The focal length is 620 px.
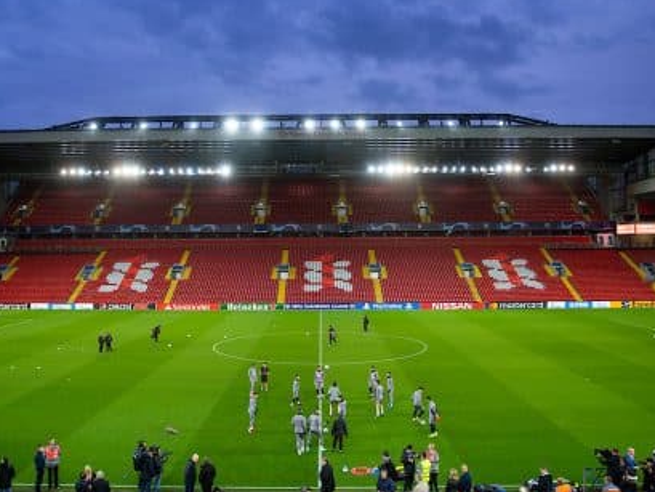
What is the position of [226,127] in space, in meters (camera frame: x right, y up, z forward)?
(-10.17, 11.95, 62.07)

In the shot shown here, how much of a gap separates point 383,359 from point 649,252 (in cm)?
4584

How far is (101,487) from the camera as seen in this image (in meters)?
13.3

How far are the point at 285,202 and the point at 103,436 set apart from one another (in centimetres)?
5322

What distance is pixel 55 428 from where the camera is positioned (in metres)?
20.5

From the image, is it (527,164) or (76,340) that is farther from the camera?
(527,164)

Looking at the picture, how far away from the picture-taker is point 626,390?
25.4m

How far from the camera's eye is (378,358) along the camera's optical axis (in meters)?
32.4

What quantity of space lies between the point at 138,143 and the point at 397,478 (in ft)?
171

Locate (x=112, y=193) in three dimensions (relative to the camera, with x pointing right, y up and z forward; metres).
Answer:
(-25.55, 6.31, 73.47)

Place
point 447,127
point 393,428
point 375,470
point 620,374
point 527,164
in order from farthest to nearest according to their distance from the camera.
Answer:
point 527,164, point 447,127, point 620,374, point 393,428, point 375,470

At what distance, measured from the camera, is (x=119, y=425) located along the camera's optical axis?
20831mm

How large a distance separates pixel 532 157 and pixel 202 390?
5471 centimetres

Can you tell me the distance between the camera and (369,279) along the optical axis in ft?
198

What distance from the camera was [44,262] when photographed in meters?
64.9

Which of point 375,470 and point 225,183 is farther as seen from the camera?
point 225,183

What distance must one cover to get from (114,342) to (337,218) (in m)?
36.1

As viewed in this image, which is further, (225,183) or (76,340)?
(225,183)

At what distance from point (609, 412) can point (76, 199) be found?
64.4 m

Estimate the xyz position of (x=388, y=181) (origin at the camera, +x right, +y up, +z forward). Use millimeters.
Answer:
(7345, 7769, 74927)

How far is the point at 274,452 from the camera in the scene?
60.4 ft

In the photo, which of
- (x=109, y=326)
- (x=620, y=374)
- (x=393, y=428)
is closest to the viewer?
(x=393, y=428)

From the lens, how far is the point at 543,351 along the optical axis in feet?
111
